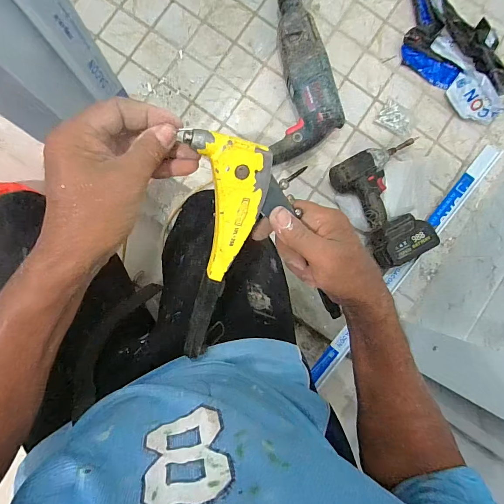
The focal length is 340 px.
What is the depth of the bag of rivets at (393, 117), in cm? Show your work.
Edges: (379, 109), (412, 128)
Real size ≈ 8.7 cm
Size in the image = √((412 - 379)² + (128 - 109)²) = 38 px
Distance = focal length · real size / size in the image = 340 · 8.7 / 38 = 77.8 cm
